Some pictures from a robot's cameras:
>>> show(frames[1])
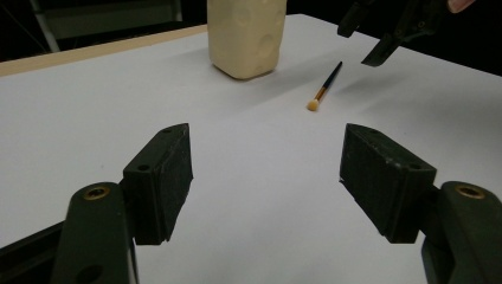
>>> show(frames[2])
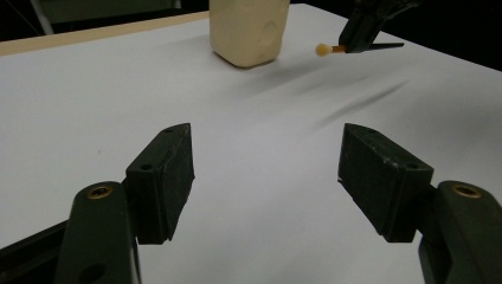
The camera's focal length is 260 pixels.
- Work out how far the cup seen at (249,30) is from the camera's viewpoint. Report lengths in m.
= 0.302
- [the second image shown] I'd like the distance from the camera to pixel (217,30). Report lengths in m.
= 0.332
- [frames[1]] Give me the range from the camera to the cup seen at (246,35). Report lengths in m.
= 0.305
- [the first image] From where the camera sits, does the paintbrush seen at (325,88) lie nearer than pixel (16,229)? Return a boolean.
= False
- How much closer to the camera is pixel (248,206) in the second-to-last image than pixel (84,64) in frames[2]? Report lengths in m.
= 0.114
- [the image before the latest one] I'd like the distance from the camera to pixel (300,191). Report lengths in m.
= 0.218
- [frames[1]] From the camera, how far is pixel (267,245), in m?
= 0.180
